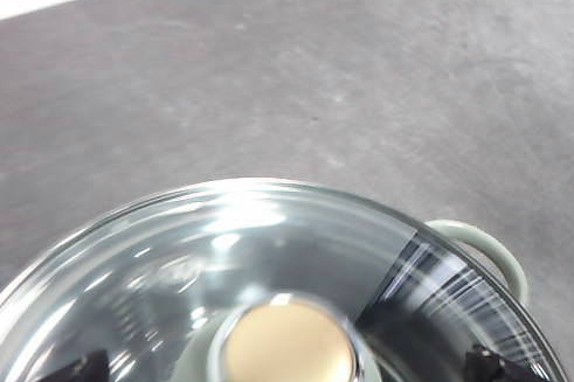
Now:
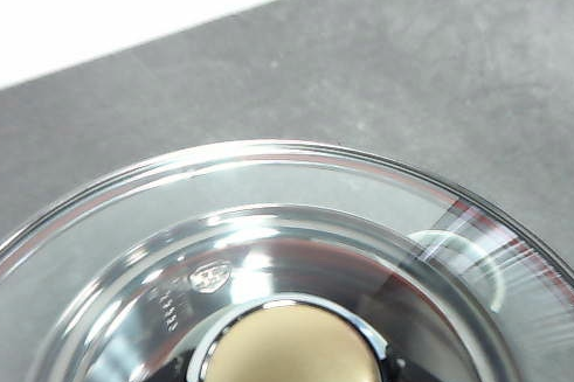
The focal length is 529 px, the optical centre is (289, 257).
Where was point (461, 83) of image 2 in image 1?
[443, 55]
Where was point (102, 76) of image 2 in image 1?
[40, 32]
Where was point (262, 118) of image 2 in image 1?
[228, 87]
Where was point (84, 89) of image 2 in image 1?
[19, 46]
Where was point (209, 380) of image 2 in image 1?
moved
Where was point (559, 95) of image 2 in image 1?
[544, 72]
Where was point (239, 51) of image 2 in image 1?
[200, 10]
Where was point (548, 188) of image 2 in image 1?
[538, 172]
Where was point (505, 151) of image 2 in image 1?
[492, 130]
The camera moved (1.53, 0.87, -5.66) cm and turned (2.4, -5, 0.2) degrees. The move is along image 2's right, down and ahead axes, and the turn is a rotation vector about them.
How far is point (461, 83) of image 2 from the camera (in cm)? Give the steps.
In image 1: (443, 55)
Lens distortion: small
Corrected for the turn = (443, 55) rotated by (-2.4, 5, -0.2) degrees = (491, 74)
Parallax in x = 491 - 461 = 30 px
Pixels from centre = 491 - 289 = 202 px
Depth = (focal length * move right - pixels from centre * move ahead) / parallax = (529 * 1.53 - 202 * (-5.66)) / 30 = (809.37 - (-1143.32)) / 30 = 1952.69 / 30 = 65.1 cm
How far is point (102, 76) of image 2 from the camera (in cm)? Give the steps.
In image 1: (40, 32)
Lens distortion: small
Corrected for the turn = (40, 32) rotated by (-2.4, 5, -0.2) degrees = (97, 66)
Parallax in y = 66 - 76 = -10 px
Pixels from centre = 66 - 257 = -191 px
Depth = (focal length * move down - pixels from centre * move ahead) / parallax = (529 * 0.87 - (-191) * (-5.66)) / (-10) = (460.23 - 1081.06) / (-10) = -620.83 / (-10) = 62.1 cm
